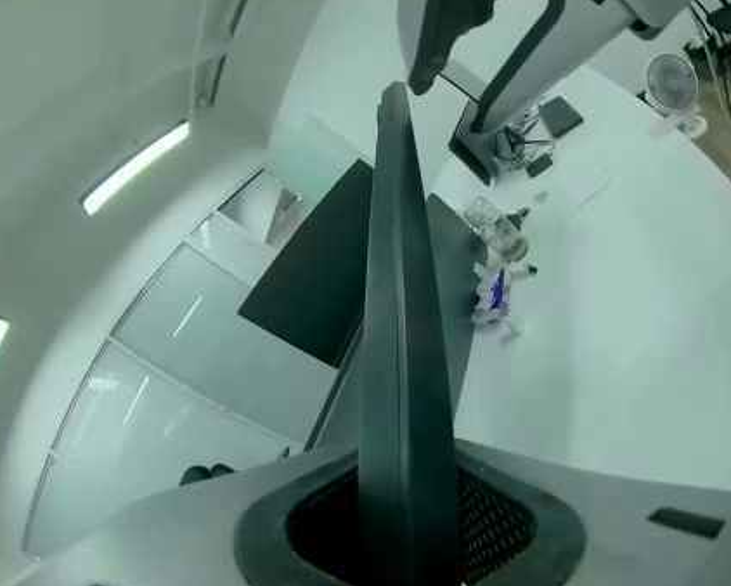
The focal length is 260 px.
The keyboard @ (409, 394) from the spot at pixel (163, 285), distance?
~3.04 m

How far away does the spot at pixel (260, 279) sit from the point where this was shot?
~0.56 m

camera distance: the keyboard @ (409, 394) less than the spot at pixel (283, 415)?
Yes

